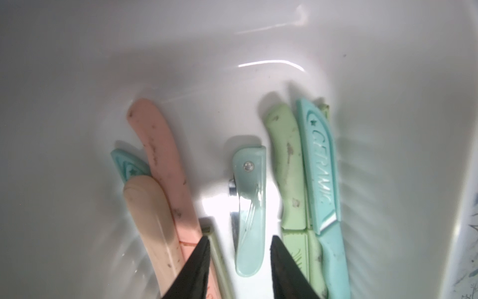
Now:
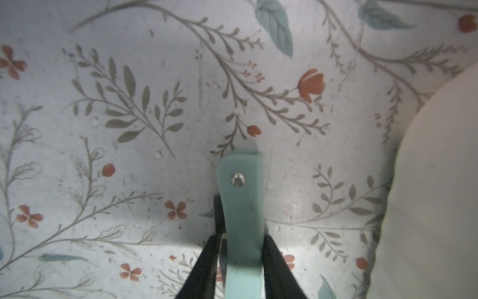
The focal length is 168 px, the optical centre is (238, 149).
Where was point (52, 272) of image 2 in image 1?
out of view
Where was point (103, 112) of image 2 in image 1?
out of view
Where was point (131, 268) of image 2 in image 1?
out of view
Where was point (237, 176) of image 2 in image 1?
moved
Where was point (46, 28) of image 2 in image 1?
out of view
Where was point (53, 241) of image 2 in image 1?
out of view
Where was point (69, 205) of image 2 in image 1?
out of view
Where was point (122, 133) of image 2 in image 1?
out of view
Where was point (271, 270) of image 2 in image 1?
on the gripper
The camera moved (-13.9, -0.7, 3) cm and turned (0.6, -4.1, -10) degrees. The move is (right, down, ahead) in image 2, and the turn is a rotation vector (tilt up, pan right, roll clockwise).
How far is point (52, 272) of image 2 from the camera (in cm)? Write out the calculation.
In image 1: out of view, so can't triangulate
Depth ≈ 10.4 cm
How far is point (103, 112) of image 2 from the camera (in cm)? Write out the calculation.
In image 1: out of view, so can't triangulate
Depth ≈ 7.6 cm
